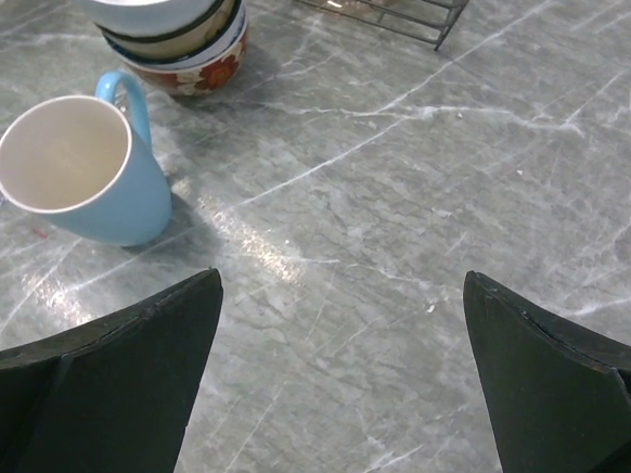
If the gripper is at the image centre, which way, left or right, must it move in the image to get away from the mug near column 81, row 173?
right
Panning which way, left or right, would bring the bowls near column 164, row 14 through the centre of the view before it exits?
left
